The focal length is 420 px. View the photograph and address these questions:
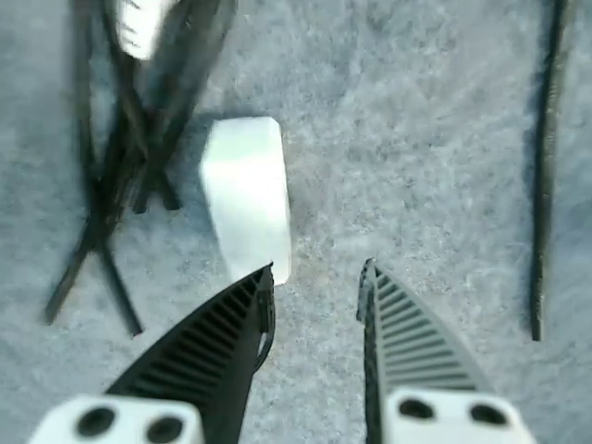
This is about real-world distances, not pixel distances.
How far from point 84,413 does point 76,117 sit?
0.409 feet

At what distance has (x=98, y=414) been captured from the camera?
0.074 m

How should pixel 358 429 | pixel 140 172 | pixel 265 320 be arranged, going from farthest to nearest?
pixel 358 429 > pixel 140 172 > pixel 265 320

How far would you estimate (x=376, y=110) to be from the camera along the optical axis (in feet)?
0.538

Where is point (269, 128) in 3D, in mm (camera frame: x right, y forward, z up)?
(-10, 154, 35)

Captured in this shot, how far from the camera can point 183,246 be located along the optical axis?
18.8cm

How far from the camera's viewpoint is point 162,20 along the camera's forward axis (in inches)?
5.83

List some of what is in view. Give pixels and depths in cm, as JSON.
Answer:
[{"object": "white block", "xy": [245, 194], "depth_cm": 15.0}]

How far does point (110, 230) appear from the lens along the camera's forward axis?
183mm

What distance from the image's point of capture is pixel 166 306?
0.201 metres

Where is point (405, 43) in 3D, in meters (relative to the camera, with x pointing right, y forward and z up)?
(0.040, 0.153, 0.065)

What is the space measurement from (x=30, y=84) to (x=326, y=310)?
155mm

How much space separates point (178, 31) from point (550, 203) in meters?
0.164

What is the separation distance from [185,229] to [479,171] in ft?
0.419

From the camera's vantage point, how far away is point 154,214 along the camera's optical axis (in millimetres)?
181

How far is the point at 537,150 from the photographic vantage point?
169 mm

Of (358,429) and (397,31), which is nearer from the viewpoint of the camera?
(397,31)

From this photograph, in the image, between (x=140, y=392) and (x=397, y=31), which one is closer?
(x=140, y=392)
